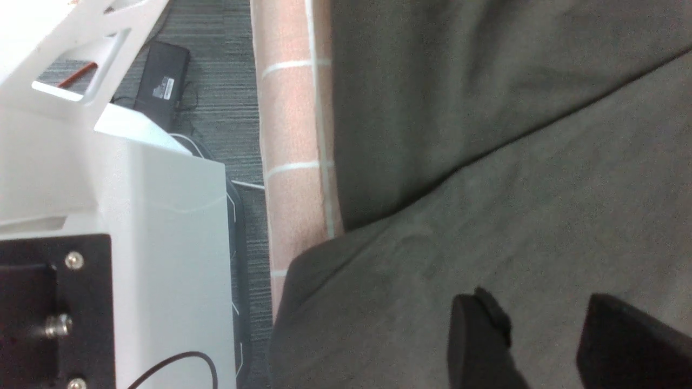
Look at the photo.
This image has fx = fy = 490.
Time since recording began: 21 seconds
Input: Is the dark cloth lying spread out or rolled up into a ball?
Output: The dark cloth is lying spread out, with a fold running across it.
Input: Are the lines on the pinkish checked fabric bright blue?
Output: No, the lines on the pinkish checked fabric are white or pale.
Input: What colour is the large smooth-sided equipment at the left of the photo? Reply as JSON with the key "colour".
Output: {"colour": "white"}
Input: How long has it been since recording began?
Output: It has been 21 seconds since recording began.
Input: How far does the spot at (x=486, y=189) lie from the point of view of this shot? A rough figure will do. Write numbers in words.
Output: Twenty-four centimetres
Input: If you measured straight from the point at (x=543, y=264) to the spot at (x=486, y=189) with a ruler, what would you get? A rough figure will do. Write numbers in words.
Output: Five centimetres
